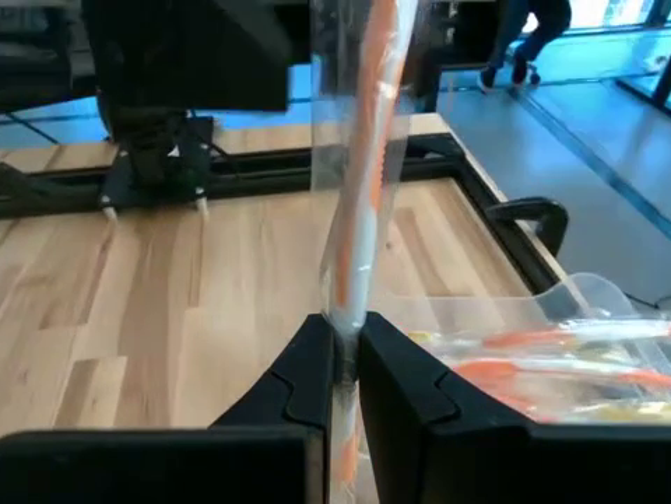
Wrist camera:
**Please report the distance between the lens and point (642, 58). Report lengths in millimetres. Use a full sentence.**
Along the camera's viewing axis, point (642, 58) is 3390 mm out.

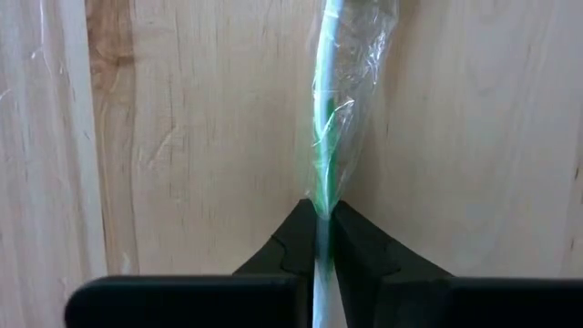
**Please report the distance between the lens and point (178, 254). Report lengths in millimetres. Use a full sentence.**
Along the camera's viewing axis, point (178, 254) is 106 mm out.

